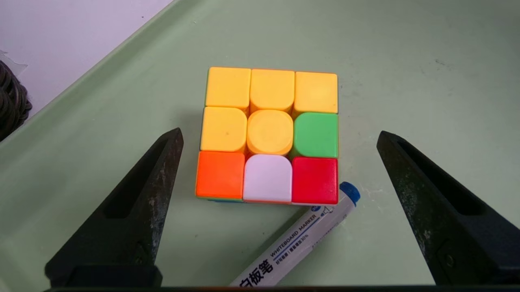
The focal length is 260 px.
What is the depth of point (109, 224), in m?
0.071
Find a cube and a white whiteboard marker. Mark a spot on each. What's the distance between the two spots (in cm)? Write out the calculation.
Cube: at (270, 134), depth ≈ 10.5 cm
White whiteboard marker: at (300, 239), depth ≈ 13.3 cm
Gap across the image ≈ 5.5 cm
Depth gap = 13.3 − 10.5 = 2.8 cm
Total distance = √(gap across the image² + depth gap²) = √(5.5² + 2.8²) = 6.2 cm
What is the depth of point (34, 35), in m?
0.180
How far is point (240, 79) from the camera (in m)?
0.110
